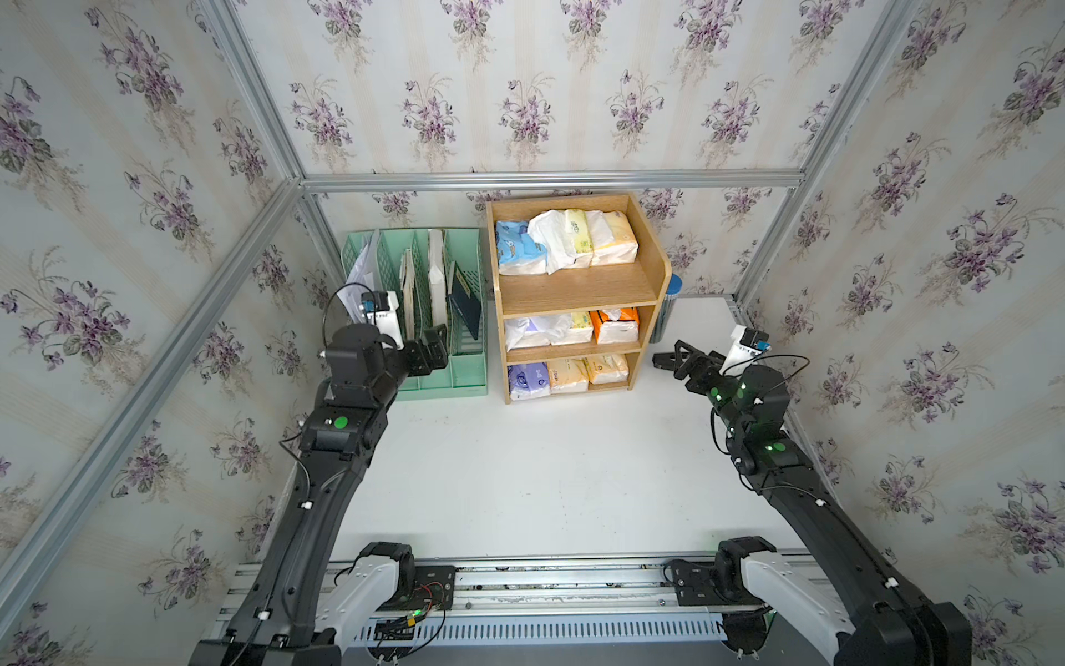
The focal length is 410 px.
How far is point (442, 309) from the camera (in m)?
0.978
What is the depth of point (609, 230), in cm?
83.1
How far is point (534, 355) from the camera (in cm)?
88.3
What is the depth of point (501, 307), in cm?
73.7
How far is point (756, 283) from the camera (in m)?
1.203
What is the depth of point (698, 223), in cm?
109.0
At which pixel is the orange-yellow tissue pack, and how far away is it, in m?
(613, 240), 0.812 m
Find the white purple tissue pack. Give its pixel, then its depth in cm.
(521, 332), 84.7 cm
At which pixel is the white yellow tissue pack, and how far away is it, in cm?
(572, 327), 86.5 cm
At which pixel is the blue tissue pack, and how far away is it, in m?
(519, 254), 0.792 m
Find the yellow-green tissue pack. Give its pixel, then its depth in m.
(566, 235), 0.817 m
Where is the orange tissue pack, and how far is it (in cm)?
(630, 313), 85.8 cm
